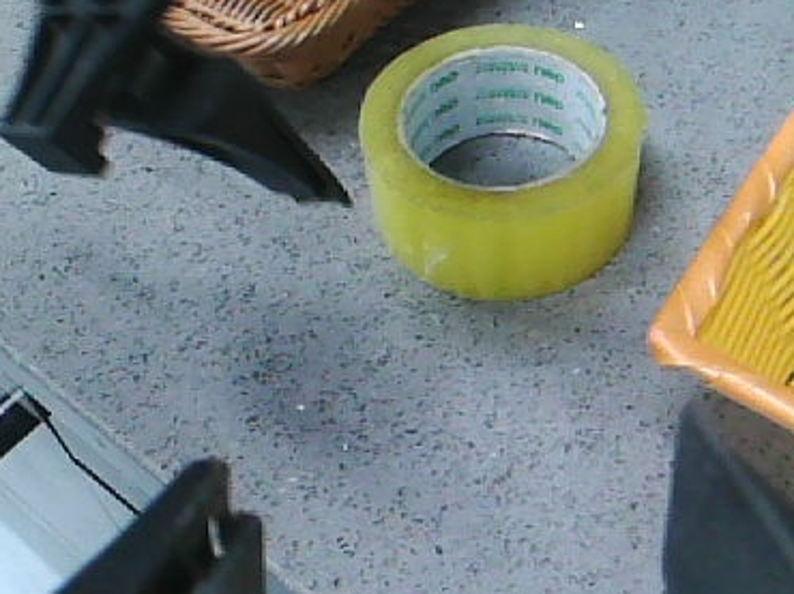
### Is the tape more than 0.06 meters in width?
yes

